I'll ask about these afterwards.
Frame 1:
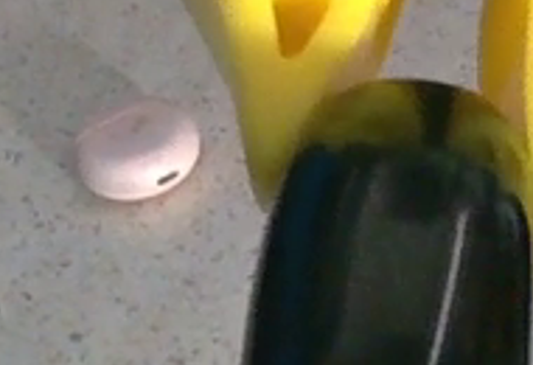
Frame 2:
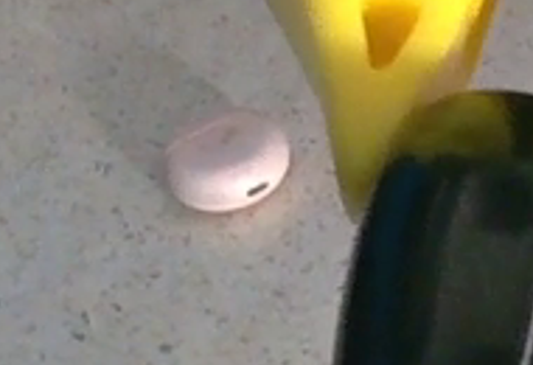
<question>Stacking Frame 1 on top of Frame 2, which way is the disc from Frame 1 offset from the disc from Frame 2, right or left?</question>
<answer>left</answer>
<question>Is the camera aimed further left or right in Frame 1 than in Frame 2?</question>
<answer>right</answer>
